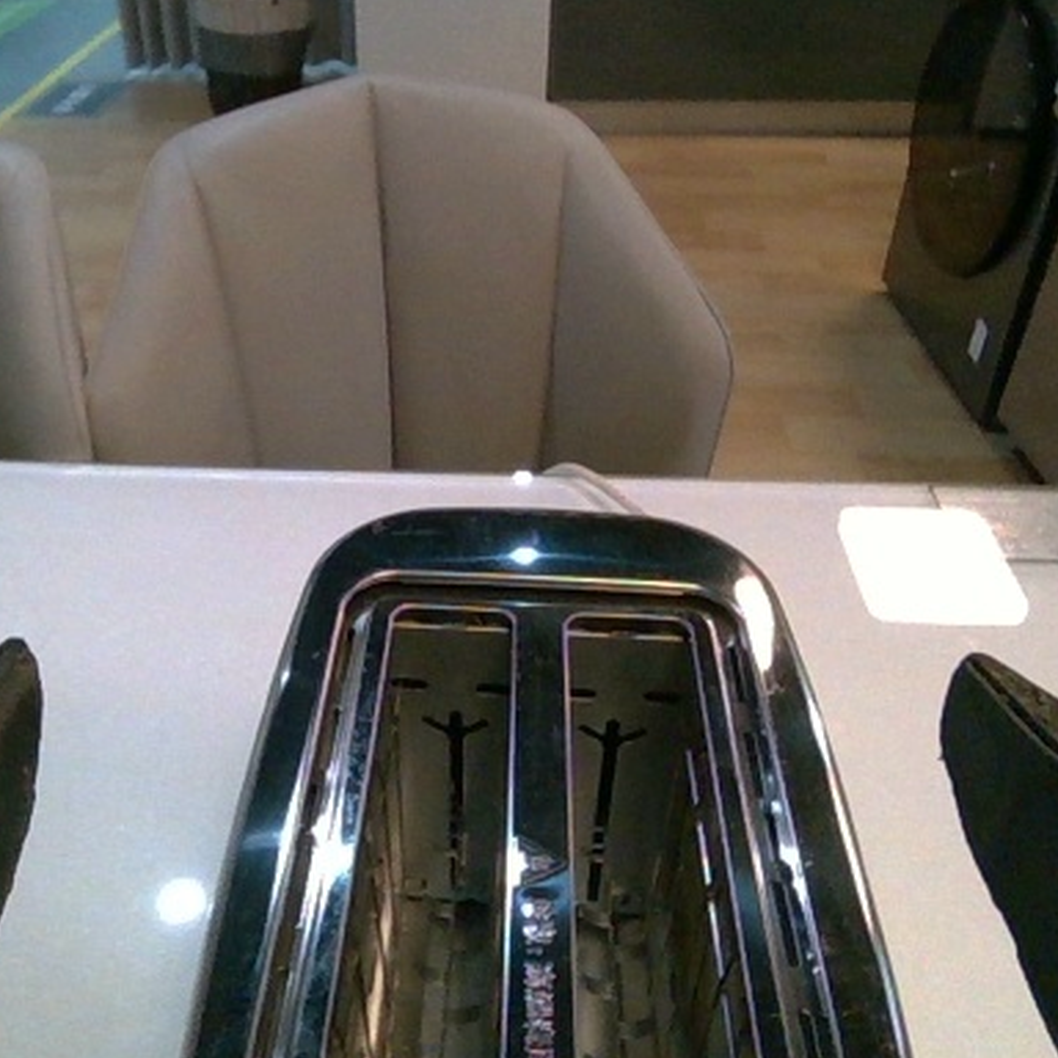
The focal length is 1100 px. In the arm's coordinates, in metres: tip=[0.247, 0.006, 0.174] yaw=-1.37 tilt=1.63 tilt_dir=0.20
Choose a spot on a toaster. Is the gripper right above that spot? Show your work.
Toaster: at (538, 841)
Where the gripper would land: below the image
Error right in the image ≈ 0.022 m
Error up in the image ≈ 0.116 m
Image right, in the arm's axes = (cos(yaw), sin(yaw)) = (cos(-1.37), sin(-1.37)) = (0.199, -0.980)
Image up, in the arm's axes = (-sin(yaw), cos(yaw)) = (0.980, 0.199)
Move = error right · image right + error up · image up = 0.022 · (0.199, -0.980) + 0.116 · (0.980, 0.199) = (0.118, 0.002) m
New position = tip + move = (0.247, 0.006) + (0.118, 0.002) = (0.365, 0.008) m
Distance to move = √(0.118² + 0.002²) = 0.118 m
Lined up (within 0.02 m)? 0.118 ≥ 0.02, so no
